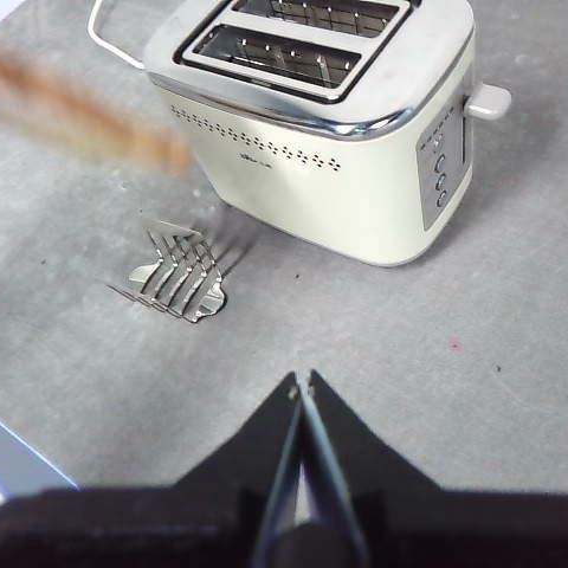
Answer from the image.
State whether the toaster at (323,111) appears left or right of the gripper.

right

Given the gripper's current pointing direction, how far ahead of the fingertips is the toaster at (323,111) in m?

0.261

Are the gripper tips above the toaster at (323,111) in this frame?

no

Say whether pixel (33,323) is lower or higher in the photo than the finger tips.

higher

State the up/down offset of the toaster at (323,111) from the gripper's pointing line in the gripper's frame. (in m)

0.050 up

